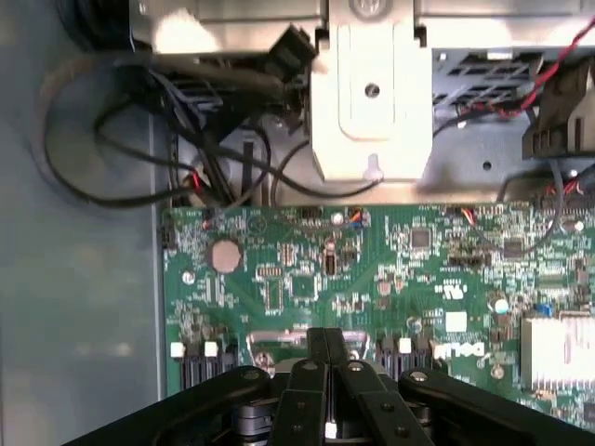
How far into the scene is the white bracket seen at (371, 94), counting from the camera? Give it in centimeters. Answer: The camera is 14.6 cm from the white bracket seen at (371, 94).
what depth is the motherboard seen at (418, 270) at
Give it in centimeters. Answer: Looks like 23.0 cm.
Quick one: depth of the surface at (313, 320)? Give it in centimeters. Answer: Around 23.2 cm.
